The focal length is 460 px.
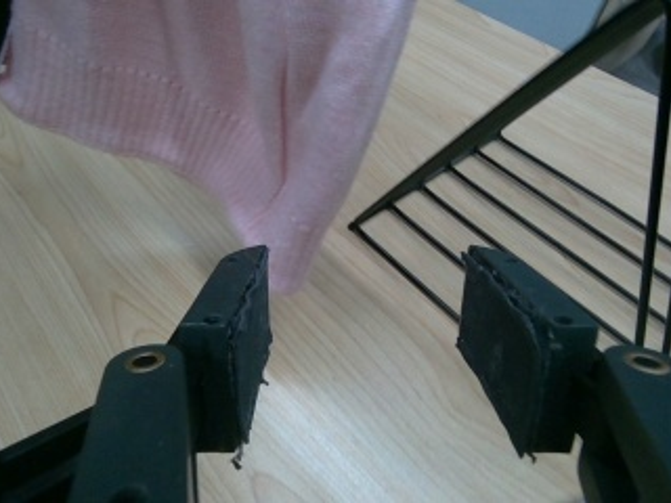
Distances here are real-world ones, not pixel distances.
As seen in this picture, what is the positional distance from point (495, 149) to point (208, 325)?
332 millimetres

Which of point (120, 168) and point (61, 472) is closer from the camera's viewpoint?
point (61, 472)

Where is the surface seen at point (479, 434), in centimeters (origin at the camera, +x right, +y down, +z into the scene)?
(7.0, 8.9, 22.3)

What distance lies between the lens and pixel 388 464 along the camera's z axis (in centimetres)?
21.1

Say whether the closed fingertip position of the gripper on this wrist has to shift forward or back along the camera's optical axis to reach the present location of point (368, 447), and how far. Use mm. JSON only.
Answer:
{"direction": "forward", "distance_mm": 103}

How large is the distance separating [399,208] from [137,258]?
0.562ft

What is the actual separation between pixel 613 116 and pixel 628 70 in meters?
1.494

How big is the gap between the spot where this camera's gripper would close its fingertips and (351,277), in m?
0.163

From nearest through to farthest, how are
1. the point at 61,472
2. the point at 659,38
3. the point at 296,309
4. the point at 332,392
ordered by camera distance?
the point at 61,472
the point at 332,392
the point at 296,309
the point at 659,38

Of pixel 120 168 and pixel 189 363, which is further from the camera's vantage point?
pixel 120 168

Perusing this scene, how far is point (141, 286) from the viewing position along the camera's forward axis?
0.262 meters

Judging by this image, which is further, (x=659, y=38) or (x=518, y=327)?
(x=659, y=38)

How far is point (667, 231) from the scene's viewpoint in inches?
12.40

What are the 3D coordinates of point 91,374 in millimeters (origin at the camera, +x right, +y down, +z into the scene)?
(-124, 62, 227)

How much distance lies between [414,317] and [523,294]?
185 millimetres

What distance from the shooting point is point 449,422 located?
0.225 meters

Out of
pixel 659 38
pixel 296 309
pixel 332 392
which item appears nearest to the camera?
pixel 332 392

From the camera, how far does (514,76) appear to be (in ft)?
1.400

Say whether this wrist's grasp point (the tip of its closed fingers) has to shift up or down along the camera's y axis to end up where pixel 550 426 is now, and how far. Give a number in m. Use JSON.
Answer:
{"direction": "down", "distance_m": 0.021}

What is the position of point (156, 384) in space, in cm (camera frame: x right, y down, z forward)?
(-2.5, 1.8, 6.2)

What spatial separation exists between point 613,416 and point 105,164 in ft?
1.116

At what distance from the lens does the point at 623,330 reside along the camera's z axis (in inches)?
10.38

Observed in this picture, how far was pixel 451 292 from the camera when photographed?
274mm

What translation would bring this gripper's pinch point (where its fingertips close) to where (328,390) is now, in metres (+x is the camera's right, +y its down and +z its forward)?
(-0.011, 0.064, 0.119)

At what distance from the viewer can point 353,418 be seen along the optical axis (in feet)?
0.734

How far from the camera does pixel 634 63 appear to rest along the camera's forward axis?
1.603 metres

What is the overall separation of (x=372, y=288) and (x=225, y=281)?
18.9 centimetres
